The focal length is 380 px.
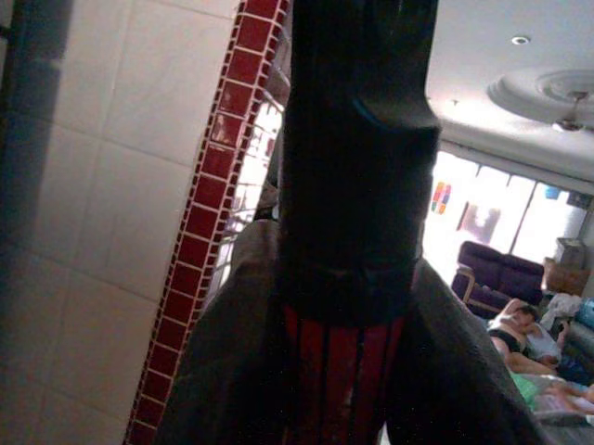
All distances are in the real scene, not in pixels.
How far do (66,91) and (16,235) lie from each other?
0.920 feet

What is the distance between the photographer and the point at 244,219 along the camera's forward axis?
666 millimetres

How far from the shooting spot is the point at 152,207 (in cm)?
64.1

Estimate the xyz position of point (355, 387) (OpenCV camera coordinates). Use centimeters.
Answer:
(0.9, 2.7, 6.1)

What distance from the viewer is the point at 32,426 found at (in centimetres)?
73.5

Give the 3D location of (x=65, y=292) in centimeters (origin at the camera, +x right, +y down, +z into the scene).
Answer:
(-42.4, 12.9, 69.1)

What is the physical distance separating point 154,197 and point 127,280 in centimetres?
15.7

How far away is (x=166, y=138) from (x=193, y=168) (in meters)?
0.068

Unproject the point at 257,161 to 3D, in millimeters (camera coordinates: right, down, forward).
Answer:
(-68, -98, 626)

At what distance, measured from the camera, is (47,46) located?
64.1 cm

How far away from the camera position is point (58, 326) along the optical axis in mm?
701

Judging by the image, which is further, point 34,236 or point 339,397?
point 34,236

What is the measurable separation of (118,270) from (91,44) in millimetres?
380

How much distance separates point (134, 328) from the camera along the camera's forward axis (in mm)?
670

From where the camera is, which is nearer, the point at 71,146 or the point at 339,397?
the point at 339,397

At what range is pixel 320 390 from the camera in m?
0.062

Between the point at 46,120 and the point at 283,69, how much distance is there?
0.422 metres

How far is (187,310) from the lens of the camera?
0.612 metres

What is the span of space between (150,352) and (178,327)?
70 millimetres

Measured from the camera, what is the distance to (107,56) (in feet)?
2.044

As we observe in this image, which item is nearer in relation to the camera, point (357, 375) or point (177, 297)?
point (357, 375)
